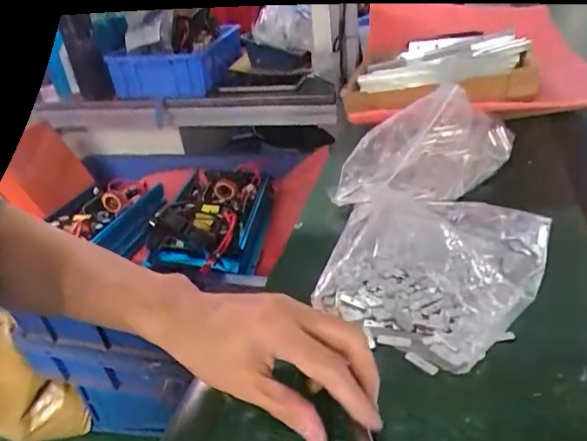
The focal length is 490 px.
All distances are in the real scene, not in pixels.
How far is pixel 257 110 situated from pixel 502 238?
0.521 metres

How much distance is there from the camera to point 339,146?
2.812 ft

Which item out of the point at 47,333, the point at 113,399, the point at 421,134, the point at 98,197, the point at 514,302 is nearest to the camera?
the point at 514,302

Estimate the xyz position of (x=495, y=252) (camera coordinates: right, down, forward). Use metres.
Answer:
(0.177, 0.028, 0.431)

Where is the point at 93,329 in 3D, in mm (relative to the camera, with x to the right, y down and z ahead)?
(-358, 195, 884)

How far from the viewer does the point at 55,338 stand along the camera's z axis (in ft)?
3.020

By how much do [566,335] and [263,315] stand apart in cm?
23.0

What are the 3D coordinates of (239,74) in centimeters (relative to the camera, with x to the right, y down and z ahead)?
(-10.4, -28.0, 94.3)

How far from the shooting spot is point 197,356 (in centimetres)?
32.3

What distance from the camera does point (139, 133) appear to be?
35.97 inches

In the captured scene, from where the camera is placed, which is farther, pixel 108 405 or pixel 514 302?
pixel 108 405

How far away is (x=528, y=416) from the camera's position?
31.5 cm

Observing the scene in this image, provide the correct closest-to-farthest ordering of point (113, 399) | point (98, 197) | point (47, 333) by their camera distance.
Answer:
point (98, 197), point (47, 333), point (113, 399)

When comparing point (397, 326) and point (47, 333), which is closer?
point (397, 326)

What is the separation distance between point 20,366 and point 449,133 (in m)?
0.965

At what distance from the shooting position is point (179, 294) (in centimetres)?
34.2

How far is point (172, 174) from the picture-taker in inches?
39.54

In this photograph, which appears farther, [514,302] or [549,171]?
[549,171]

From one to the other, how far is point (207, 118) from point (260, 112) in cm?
11.5

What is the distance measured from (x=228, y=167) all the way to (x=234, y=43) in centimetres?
23.0

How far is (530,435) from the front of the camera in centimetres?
30.6

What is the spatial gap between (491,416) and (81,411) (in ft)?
3.589

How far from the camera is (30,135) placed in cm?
96.7
